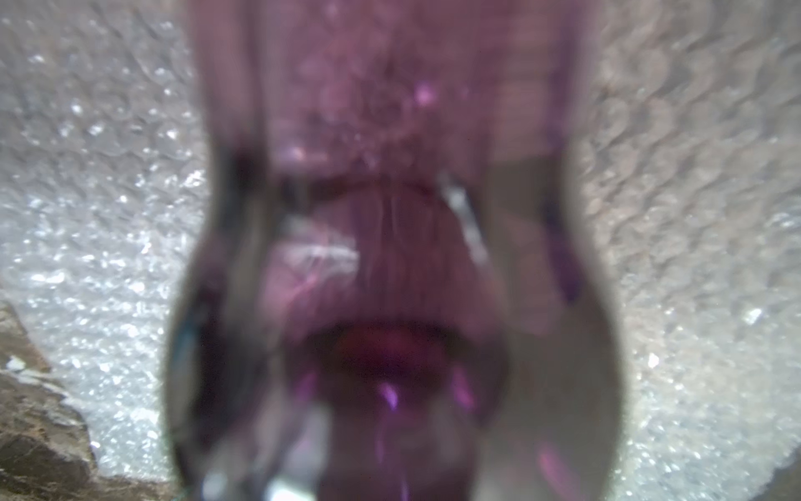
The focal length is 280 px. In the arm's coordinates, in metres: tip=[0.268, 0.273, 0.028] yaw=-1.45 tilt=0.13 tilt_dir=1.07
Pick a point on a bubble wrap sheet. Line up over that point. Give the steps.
Bubble wrap sheet: pixel (691, 148)
Where the gripper would land: (404, 370)
Error right in the image ≈ 0.074 m
Error up in the image ≈ 0.079 m
Image right, in the arm's axes = (cos(yaw), sin(yaw)) = (cos(-1.45), sin(-1.45)) = (0.121, -0.993)
Image up, in the arm's axes = (-sin(yaw), cos(yaw)) = (0.993, 0.121)
Move = error right × image right + error up × image up = 0.074 × (0.121, -0.993) + 0.079 × (0.993, 0.121) = (0.087, -0.064) m
Goal = tip + move = (0.268, 0.273) + (0.087, -0.064) = (0.355, 0.209) m
Length of the move = √(0.087² + (-0.064)²) = 0.108 m
Lined up before moving (within 0.02 m)? 0.108 ≥ 0.02, so no
